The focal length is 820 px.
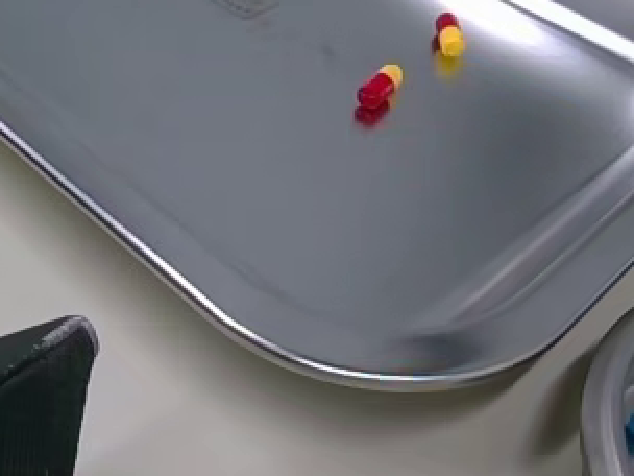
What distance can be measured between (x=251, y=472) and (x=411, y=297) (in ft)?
0.194

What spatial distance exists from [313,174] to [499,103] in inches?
2.87

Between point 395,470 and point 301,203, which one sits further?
point 301,203

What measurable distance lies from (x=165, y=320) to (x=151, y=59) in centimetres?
10.4

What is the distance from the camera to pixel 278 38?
269mm

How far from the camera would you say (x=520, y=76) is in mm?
268

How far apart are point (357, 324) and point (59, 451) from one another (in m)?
0.099

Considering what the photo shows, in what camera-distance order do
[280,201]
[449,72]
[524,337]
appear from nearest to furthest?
1. [524,337]
2. [280,201]
3. [449,72]

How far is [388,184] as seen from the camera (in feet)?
0.719

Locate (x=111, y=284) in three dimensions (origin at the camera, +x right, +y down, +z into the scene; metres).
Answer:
(-0.046, 0.011, 0.181)

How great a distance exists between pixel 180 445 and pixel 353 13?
181 mm

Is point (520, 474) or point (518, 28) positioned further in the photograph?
point (518, 28)

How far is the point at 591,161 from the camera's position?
240 mm

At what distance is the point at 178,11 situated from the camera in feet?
0.899

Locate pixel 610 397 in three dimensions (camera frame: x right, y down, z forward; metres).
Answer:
(0.051, 0.028, 0.140)

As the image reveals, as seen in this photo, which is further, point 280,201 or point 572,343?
point 280,201

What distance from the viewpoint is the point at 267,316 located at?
5.85 inches

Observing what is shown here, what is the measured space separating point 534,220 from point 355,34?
0.097 metres

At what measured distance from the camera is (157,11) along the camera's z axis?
0.272 m

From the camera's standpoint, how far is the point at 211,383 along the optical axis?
0.541 ft

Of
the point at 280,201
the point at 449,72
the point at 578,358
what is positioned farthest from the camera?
the point at 449,72

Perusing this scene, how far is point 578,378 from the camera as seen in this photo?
0.173 m

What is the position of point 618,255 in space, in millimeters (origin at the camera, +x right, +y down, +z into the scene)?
(62, 4, 168)
